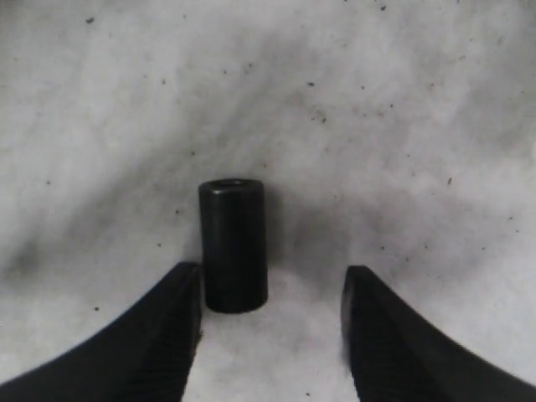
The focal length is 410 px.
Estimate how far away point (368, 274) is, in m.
0.11
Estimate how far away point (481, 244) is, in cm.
13.2
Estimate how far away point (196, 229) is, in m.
0.12
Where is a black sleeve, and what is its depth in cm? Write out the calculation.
Position in the image: (234, 245)
Edge pixels: (202, 247), (266, 244)
Apparent span = sqrt((266 - 202)^2 + (247 - 244)^2) = 64 px
Real span ≈ 1.7 cm
Distance = focal length * real span / apparent span = 410 * 1.7 / 64 = 10.9 cm
